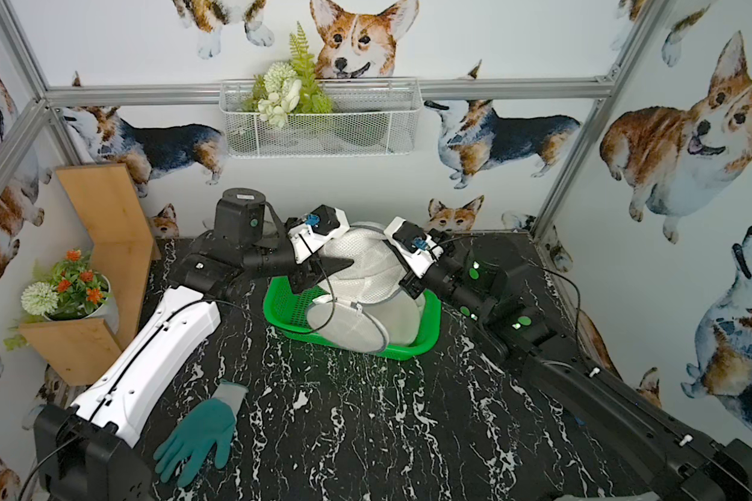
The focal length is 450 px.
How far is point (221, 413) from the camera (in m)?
0.915
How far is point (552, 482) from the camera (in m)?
0.834
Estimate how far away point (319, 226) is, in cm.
59.3
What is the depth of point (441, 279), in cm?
63.6
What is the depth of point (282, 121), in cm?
83.8
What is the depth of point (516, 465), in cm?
85.4
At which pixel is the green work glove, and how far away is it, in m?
(206, 423), 0.911 m
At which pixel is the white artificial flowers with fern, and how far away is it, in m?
(284, 90), 0.807 m
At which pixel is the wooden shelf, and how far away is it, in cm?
(109, 208), 105.0 cm
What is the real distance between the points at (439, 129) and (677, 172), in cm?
45.9
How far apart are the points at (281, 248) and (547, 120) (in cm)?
77.5
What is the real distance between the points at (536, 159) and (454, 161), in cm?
20.5
